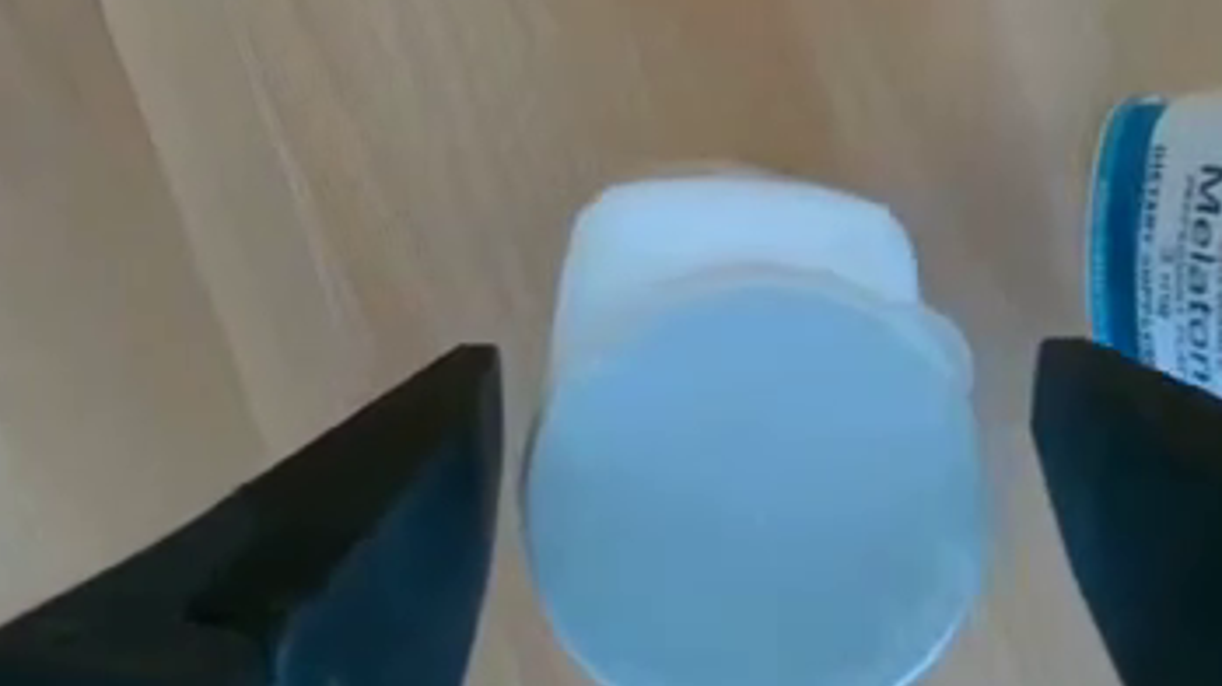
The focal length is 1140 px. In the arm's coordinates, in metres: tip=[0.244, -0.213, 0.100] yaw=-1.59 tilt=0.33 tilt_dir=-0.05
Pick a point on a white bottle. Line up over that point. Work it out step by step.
White bottle: at (754, 477)
Going straight down, the gripper lands at: (770, 406)
Gap right in the picture ≈ -0.004 m
Gap up in the picture ≈ 0.000 m
Picture right, in the arm's axes = (cos(yaw), sin(yaw)) = (cos(-1.59), sin(-1.59)) = (-0.019, -1.000)
Picture up, in the arm's axes = (-sin(yaw), cos(yaw)) = (1.000, -0.019)
Move = gap right * picture right + gap up * picture up = -0.004 * (-0.019, -1.000) + 0.000 * (1.000, -0.019) = (0.000, 0.004) m
Goal = tip + move = (0.244, -0.213) + (0.000, 0.004) = (0.244, -0.209) m
Distance to move = sqrt(0.000^2 + 0.004^2) = 0.004 m
Lined up before the move (within 0.02 m)? 0.004 < 0.02, so yes
